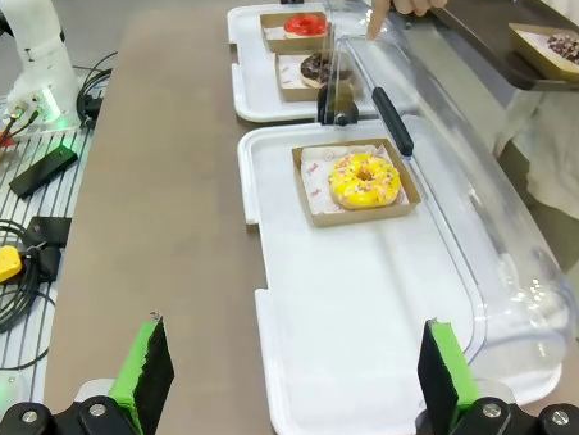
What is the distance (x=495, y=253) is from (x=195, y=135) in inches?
20.14

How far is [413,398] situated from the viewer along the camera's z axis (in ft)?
1.407

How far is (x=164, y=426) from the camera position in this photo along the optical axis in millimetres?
416

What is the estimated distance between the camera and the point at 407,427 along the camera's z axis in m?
0.397

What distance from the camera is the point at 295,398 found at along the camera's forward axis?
0.431 m

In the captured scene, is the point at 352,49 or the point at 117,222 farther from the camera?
the point at 117,222

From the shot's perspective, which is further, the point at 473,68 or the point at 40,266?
the point at 473,68

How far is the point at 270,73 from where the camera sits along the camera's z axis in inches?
32.42

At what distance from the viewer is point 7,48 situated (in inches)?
116.16

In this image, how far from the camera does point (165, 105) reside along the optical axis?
77.1 centimetres

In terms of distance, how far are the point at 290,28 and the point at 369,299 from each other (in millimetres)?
616

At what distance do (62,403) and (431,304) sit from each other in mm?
415

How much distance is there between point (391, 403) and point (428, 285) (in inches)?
5.94

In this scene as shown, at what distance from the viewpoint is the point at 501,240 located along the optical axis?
1.134 feet

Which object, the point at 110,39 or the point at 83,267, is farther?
the point at 110,39

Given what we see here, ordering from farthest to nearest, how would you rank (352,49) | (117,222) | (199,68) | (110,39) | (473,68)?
(110,39)
(473,68)
(199,68)
(117,222)
(352,49)

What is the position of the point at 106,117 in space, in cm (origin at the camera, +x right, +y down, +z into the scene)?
(-31.6, -17.2, 75.2)

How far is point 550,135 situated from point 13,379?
0.906 m

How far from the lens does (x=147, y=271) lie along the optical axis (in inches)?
21.28

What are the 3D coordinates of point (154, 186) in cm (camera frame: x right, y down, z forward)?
(-19.0, -4.3, 63.8)

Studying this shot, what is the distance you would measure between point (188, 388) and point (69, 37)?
3156mm

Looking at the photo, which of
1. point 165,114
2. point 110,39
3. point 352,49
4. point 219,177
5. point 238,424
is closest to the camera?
point 238,424

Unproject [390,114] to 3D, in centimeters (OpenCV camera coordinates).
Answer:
(9.0, -9.1, 40.3)
